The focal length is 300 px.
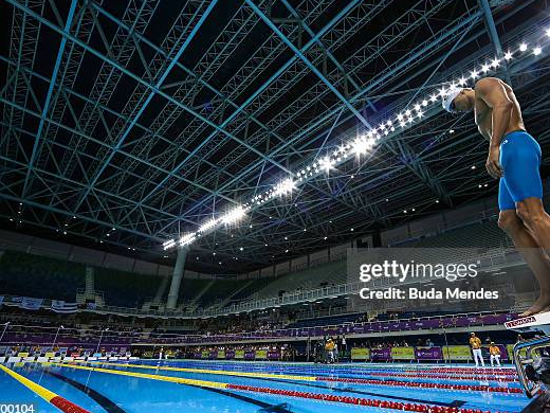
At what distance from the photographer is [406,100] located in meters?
13.7

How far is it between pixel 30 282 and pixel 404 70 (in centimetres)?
3642

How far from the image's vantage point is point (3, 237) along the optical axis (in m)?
33.3

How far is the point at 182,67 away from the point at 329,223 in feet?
67.5

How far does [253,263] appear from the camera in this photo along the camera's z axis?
40.4 metres

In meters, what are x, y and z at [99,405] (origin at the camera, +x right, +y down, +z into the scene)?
(-2.99, 3.40, 5.23)

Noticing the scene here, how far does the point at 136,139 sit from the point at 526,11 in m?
19.5

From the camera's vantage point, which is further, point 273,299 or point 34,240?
point 34,240

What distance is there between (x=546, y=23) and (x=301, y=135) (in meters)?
10.3

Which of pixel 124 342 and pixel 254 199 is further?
pixel 124 342

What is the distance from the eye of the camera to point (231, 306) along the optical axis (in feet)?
113

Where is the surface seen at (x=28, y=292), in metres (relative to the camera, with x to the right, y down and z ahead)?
(-23.03, 8.06, 28.93)

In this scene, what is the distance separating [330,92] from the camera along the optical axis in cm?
1425

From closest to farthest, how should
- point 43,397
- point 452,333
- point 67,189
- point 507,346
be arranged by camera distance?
point 43,397 → point 507,346 → point 452,333 → point 67,189

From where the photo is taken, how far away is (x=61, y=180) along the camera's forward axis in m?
23.1

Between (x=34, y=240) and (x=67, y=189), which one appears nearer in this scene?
(x=67, y=189)

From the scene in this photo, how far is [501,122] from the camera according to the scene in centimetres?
196

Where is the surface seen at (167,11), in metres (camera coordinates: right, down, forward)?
(-4.18, -7.65, 11.89)

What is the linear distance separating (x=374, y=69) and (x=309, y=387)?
12.7 meters

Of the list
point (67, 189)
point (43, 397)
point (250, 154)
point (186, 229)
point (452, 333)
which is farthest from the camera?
point (186, 229)

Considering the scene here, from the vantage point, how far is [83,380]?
363 inches

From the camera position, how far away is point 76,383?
8.43 meters

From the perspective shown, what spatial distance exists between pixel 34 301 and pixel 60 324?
3588mm
